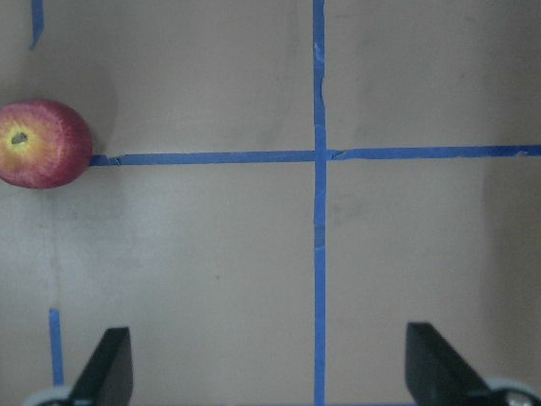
- The red apple at 37,141, left or right of the fingertips, and how much?
- 0.158 m to the left.
